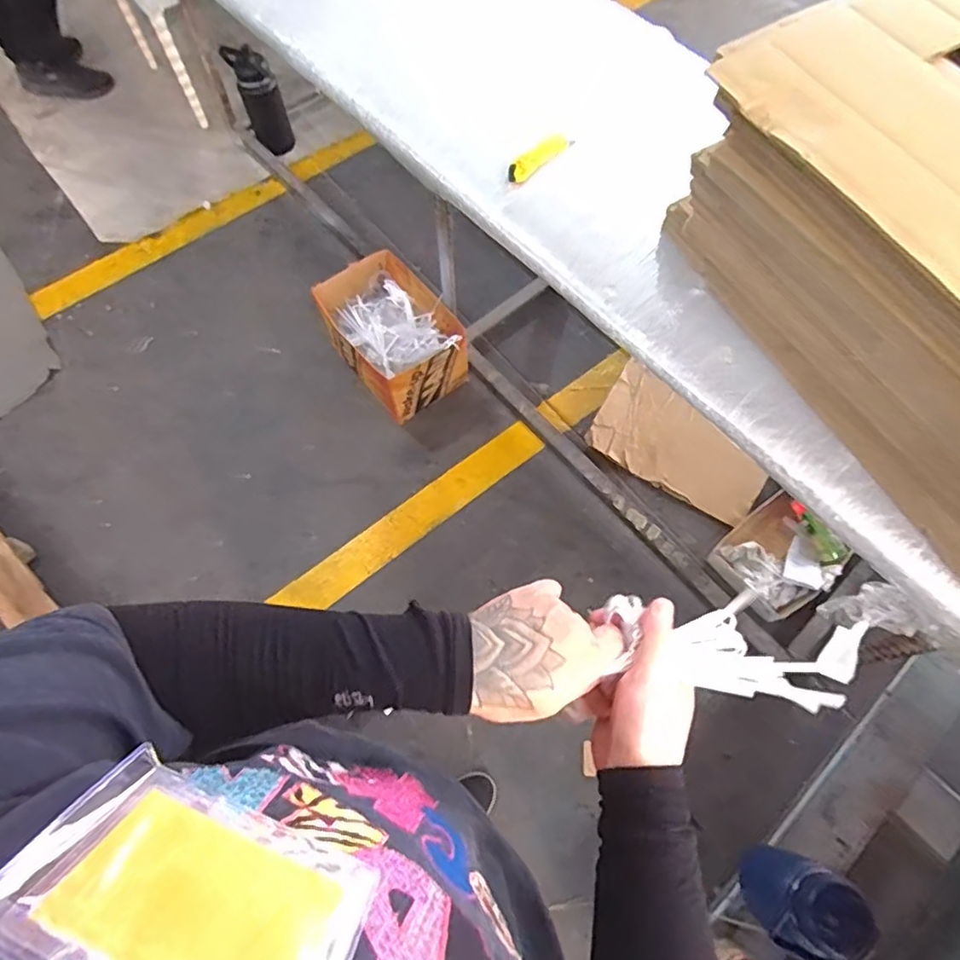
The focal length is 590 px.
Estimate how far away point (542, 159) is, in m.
1.01
